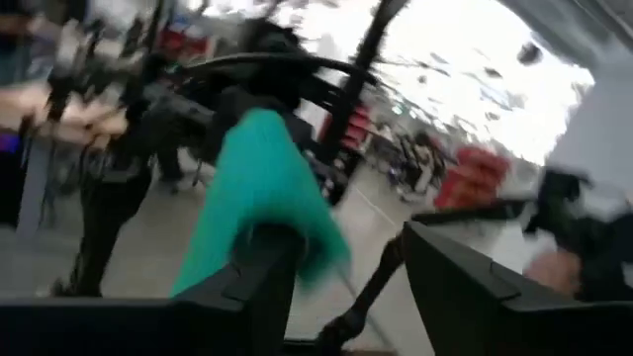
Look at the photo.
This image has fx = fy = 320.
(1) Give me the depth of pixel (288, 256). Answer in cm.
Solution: I'd estimate 8.8 centimetres.
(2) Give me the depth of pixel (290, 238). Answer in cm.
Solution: I'd estimate 9.2 centimetres.
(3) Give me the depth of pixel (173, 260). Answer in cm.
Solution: I'd estimate 224.9 centimetres.
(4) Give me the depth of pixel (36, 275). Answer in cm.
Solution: I'd estimate 159.6 centimetres.
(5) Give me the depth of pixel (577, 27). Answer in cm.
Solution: I'd estimate 272.9 centimetres.
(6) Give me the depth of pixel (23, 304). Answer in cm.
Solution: I'd estimate 3.4 centimetres.
